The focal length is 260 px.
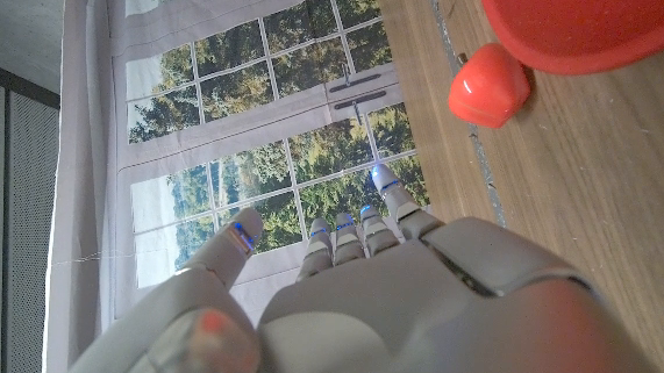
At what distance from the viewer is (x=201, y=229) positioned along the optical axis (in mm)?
603

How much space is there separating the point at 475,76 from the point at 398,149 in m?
0.382

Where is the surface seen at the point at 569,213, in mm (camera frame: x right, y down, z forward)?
(180, 19, 192)

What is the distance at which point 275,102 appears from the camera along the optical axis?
2.143ft

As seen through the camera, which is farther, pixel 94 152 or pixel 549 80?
pixel 94 152

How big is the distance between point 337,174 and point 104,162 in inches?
23.35

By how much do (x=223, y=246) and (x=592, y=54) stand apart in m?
0.158

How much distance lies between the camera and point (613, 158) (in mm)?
152

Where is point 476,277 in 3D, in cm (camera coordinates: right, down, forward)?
(3.6, 2.1, 6.4)

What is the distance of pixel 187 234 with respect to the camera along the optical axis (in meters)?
0.604

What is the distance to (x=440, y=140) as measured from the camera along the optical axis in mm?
426

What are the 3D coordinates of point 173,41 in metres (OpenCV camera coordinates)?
(-0.433, -0.366, 0.741)

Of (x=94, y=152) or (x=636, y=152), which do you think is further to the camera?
(x=94, y=152)

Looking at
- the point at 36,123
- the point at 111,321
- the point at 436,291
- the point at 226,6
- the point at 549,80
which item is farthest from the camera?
the point at 36,123

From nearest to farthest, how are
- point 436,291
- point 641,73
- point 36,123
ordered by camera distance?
point 436,291
point 641,73
point 36,123

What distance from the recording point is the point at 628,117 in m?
0.141

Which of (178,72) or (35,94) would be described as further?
(35,94)

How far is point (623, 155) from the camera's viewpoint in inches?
5.76

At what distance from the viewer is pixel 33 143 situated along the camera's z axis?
120.7 cm

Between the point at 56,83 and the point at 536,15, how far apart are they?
1.907 m

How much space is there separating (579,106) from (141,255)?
767mm

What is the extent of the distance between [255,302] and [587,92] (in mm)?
580

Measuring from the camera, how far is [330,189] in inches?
23.15
